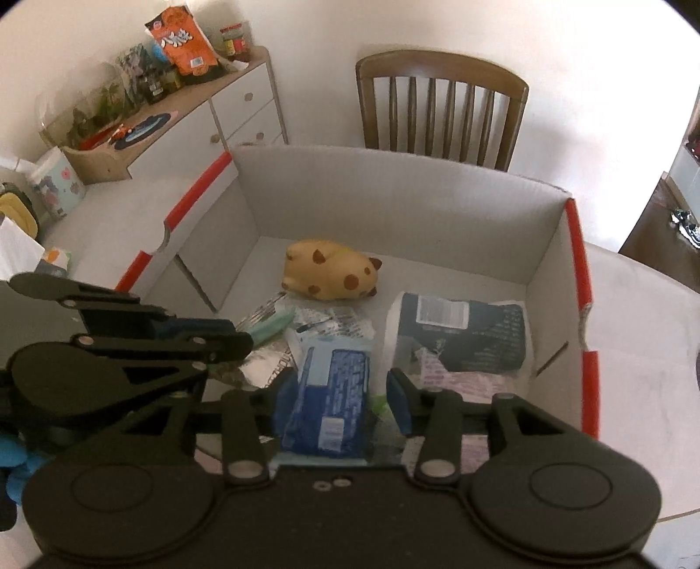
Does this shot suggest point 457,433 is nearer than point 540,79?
Yes

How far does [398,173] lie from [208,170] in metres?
0.153

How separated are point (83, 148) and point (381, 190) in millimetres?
742

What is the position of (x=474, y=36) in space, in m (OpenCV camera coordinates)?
(0.337, -0.668, 0.577)

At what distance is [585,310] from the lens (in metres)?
0.139

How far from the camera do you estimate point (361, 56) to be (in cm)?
72.8

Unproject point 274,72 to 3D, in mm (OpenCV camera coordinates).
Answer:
(-216, -713, 827)

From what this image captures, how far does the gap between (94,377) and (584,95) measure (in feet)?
3.483

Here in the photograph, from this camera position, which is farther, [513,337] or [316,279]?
[316,279]

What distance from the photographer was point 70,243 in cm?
40.1

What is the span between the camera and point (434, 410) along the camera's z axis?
0.268ft

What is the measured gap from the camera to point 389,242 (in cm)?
28.4

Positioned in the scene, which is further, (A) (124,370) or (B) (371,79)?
(B) (371,79)

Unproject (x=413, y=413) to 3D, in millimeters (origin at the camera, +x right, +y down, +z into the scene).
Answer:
(21, 34, 92)

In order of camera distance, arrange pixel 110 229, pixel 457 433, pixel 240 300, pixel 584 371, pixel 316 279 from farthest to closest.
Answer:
pixel 110 229 → pixel 240 300 → pixel 316 279 → pixel 584 371 → pixel 457 433

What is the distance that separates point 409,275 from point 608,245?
3.817ft

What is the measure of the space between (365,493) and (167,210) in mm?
450

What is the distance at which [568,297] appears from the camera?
0.162m

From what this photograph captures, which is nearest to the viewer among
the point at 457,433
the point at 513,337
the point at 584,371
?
the point at 457,433

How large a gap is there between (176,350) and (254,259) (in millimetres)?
195

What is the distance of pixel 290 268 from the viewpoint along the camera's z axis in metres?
0.252

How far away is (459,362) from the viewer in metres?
0.185

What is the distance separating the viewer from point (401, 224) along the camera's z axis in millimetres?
262
